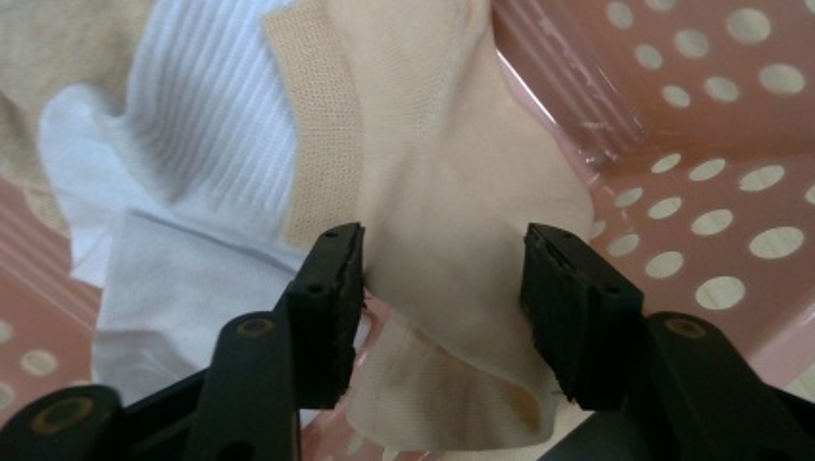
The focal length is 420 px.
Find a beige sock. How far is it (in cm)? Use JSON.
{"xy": [402, 47], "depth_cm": 10.8}
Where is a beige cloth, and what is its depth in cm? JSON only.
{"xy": [70, 41], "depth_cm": 10.4}
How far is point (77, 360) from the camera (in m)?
0.134
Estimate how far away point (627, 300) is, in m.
0.068
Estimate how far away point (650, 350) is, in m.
0.063
